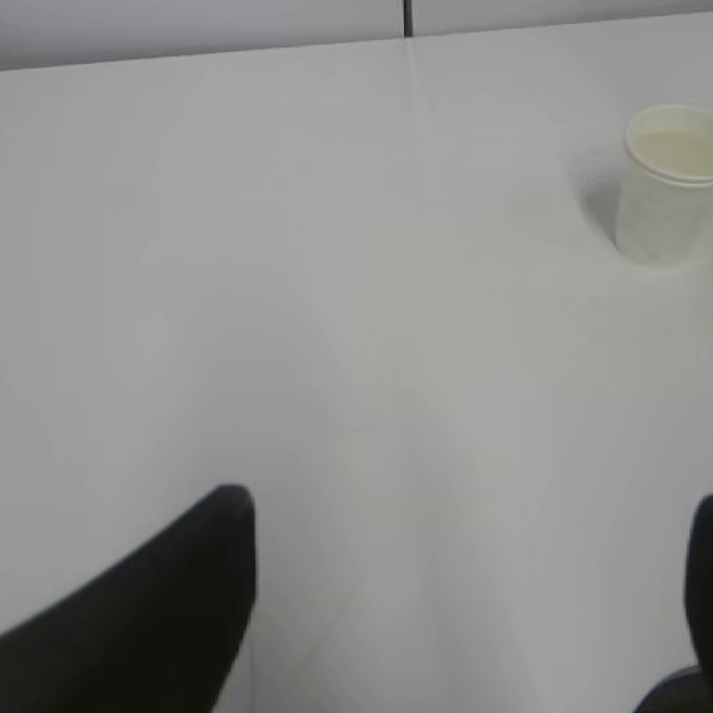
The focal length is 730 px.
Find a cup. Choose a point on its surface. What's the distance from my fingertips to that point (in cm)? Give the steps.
Where the fingertips would meet: pixel (478, 524), depth ≈ 12.0 cm
Cup: pixel (681, 147), depth ≈ 45.2 cm
Forward = object depth − fingertip depth = 45.2 − 12.0 = 33.2 cm
Right of the fingertips ≈ 13.1 cm
Down from the fingertips ≈ -14.5 cm
Straight-line distance = √(forward² + right² + down²) = √(33.2² + 13.1² + (-14.5)²) = 38.5 cm
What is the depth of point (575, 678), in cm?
32.1
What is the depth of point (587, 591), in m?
0.346
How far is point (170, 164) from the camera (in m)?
0.560
